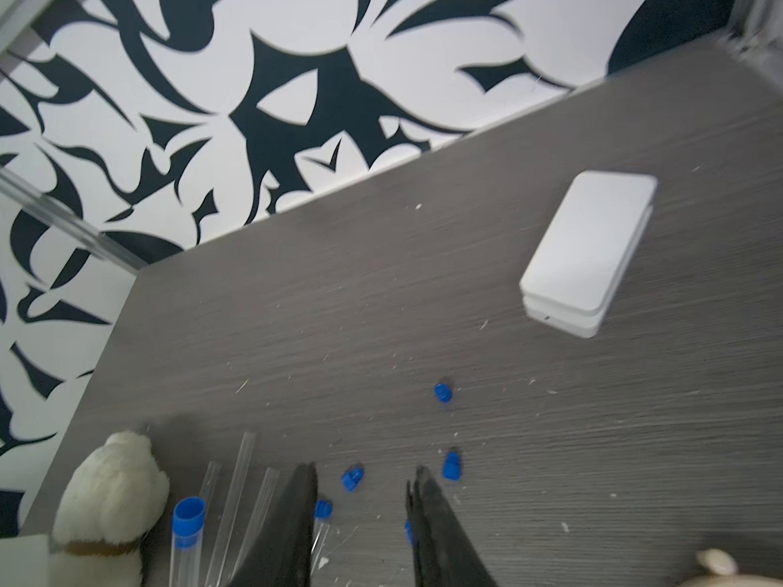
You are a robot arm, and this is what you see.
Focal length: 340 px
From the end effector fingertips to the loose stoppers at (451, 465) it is 25 cm.
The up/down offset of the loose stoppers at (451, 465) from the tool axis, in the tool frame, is 18 cm down.
